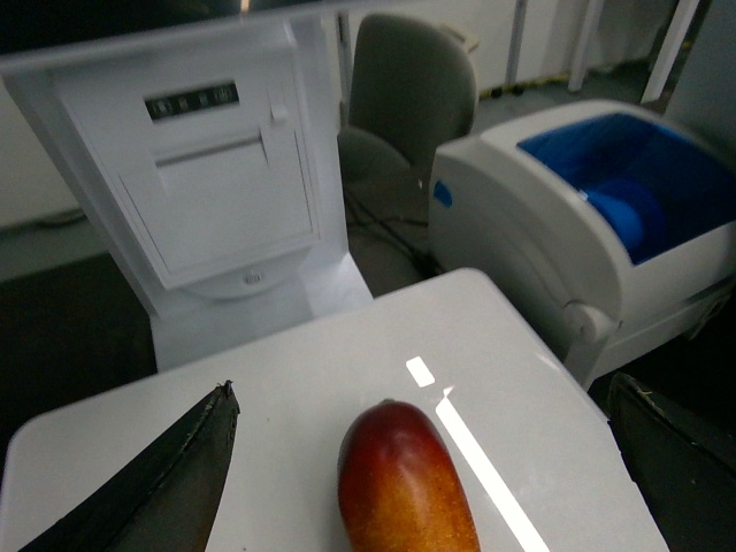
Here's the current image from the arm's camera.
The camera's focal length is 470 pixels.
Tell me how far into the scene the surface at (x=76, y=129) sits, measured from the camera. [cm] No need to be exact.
around 24 centimetres
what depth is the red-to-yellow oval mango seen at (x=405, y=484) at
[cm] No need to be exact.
around 21 centimetres
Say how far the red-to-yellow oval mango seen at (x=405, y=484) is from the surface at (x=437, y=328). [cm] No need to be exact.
around 15 centimetres
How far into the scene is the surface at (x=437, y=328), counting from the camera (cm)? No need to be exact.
around 34 centimetres
